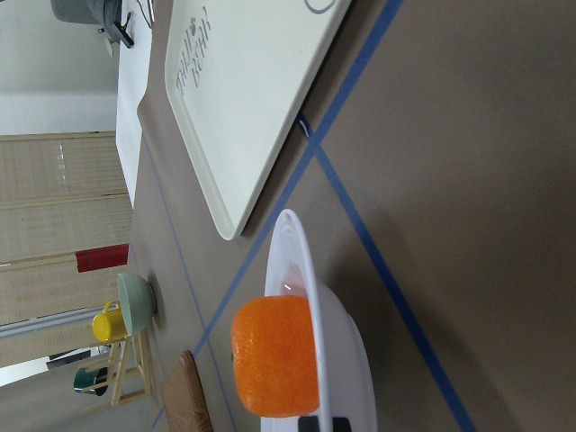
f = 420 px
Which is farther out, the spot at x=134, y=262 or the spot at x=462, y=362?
Comparing the spot at x=134, y=262 with the spot at x=462, y=362, the object at greater depth is the spot at x=134, y=262.
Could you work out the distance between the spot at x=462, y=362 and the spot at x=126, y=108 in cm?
Going straight from the spot at x=462, y=362 to the spot at x=126, y=108 covers 143.5 cm.
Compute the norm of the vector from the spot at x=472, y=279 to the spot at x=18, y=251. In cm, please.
The spot at x=472, y=279 and the spot at x=18, y=251 are 211.1 cm apart.
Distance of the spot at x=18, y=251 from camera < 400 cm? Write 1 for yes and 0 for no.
1
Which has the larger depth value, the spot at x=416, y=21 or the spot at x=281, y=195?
For the spot at x=416, y=21 versus the spot at x=281, y=195, the deeper object is the spot at x=281, y=195.
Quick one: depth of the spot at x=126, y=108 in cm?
The spot at x=126, y=108 lies at roughly 141.6 cm from the camera.
